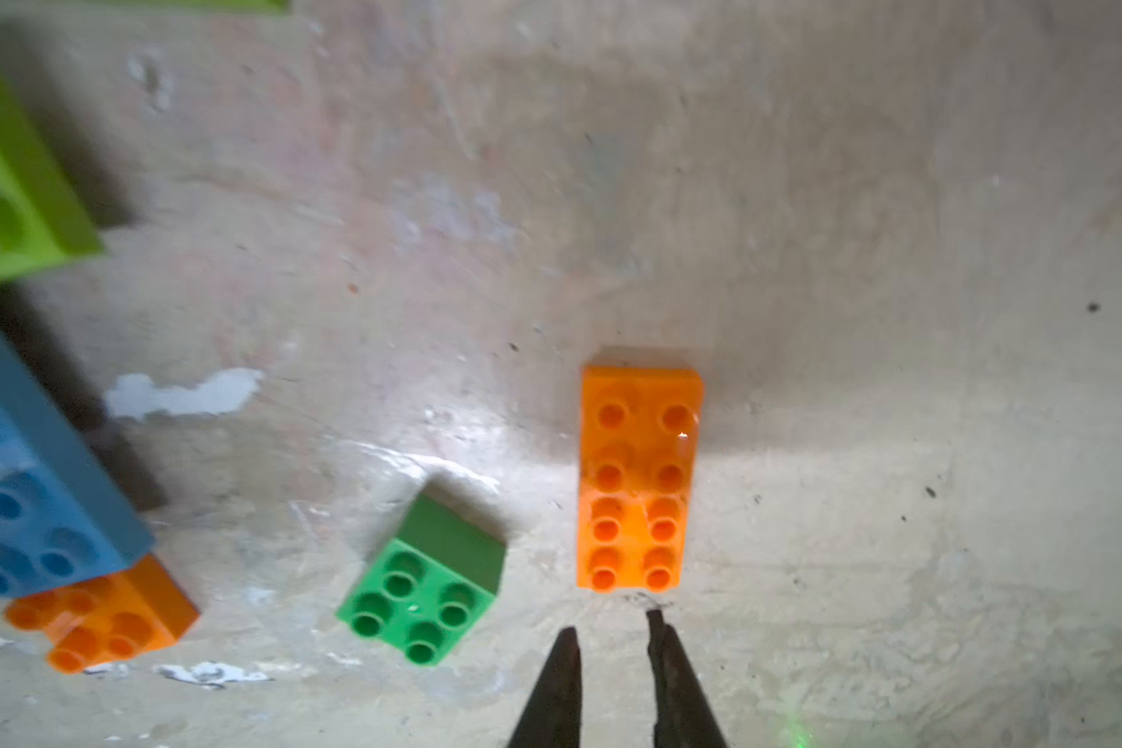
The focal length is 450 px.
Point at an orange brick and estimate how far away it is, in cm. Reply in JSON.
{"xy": [640, 405], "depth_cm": 11.6}
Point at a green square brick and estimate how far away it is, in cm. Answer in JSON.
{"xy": [423, 593], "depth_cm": 12.1}
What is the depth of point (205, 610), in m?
0.142
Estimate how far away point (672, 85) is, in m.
0.099
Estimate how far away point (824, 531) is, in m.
0.147
